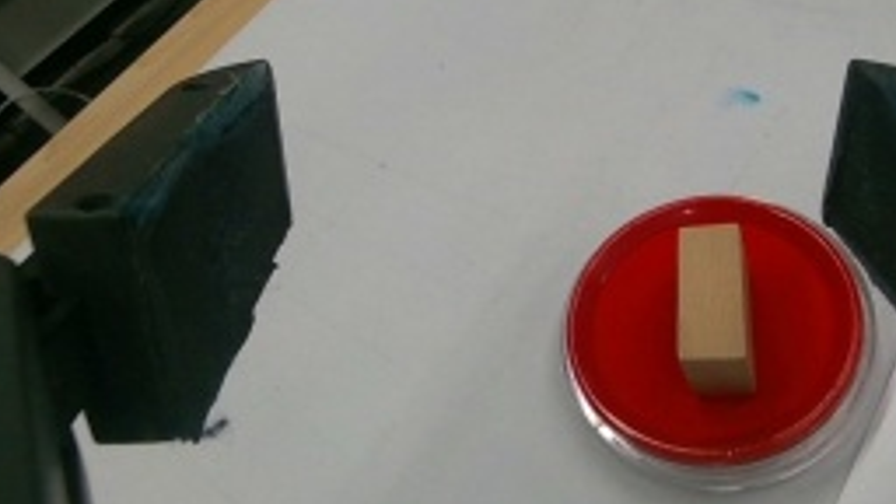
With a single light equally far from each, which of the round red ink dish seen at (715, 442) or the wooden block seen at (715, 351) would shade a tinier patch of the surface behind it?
the wooden block
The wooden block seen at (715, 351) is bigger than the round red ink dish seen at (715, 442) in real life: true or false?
false
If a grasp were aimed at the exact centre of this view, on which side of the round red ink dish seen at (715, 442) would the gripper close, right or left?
left
